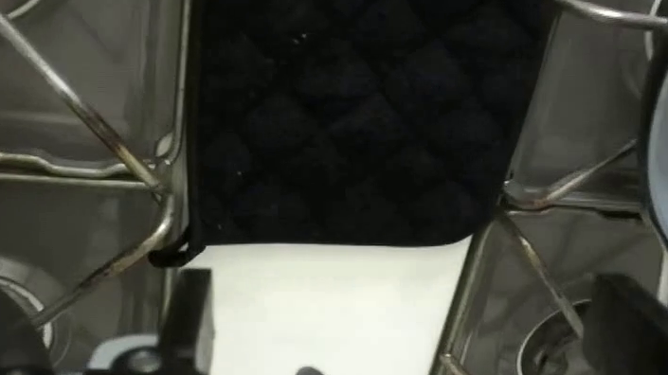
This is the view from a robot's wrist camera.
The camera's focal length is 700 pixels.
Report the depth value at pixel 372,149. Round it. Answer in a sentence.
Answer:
It's 14 inches away.
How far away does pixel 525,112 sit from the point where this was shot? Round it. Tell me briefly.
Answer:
Roughly 14 inches.
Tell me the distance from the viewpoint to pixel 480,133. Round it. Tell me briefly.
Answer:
Roughly 14 inches from the viewpoint.
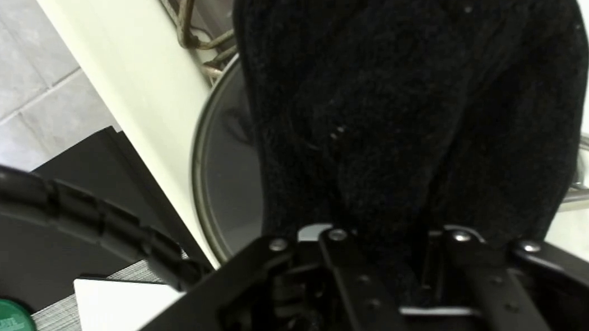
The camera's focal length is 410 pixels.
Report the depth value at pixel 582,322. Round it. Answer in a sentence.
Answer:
It's 4 inches away.
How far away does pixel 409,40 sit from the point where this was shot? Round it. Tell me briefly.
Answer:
Roughly 5 inches.
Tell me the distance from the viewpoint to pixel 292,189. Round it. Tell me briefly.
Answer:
Roughly 6 inches from the viewpoint.
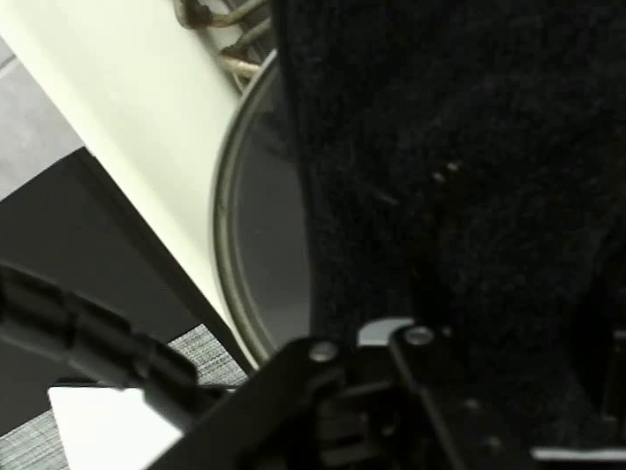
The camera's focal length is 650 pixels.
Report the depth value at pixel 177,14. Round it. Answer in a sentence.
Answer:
It's 11 inches away.
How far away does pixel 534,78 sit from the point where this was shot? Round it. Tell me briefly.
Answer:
Roughly 5 inches.
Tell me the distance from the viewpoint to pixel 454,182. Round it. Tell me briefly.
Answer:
Roughly 5 inches from the viewpoint.
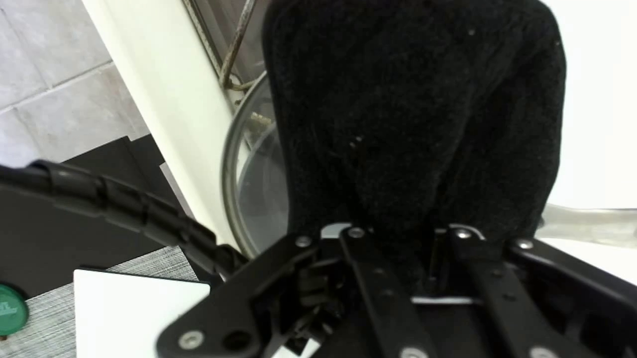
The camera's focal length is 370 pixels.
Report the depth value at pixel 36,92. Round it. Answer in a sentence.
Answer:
It's 46 inches away.
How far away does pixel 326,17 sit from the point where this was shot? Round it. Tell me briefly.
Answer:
Roughly 5 inches.
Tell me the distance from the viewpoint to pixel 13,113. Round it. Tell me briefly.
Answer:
Roughly 46 inches from the viewpoint.
